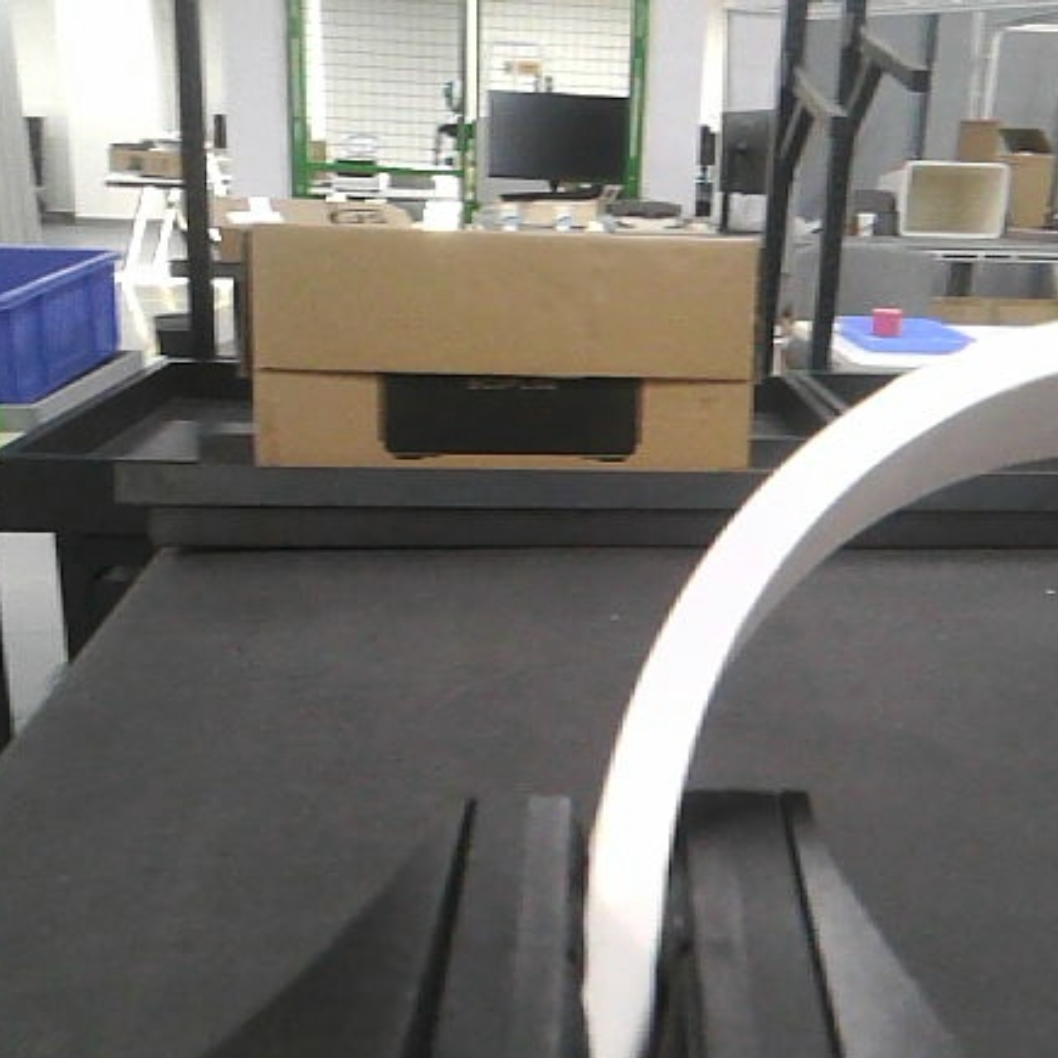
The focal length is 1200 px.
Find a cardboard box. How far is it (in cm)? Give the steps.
Position in the image: (492, 322)
Edge pixels: (254, 344), (750, 352)
Apparent size = √((750 − 254)² + (352 − 344)²) = 496 px
Real size ≈ 45.8 cm
Distance from the camera = focal length × real size ÷ apparent size = 1200 × 45.8 ÷ 496 = 110.8 cm
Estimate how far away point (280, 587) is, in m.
1.05
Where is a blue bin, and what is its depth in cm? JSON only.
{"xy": [23, 317], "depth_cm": 176.0}
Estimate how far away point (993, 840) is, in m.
0.66
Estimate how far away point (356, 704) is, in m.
0.83
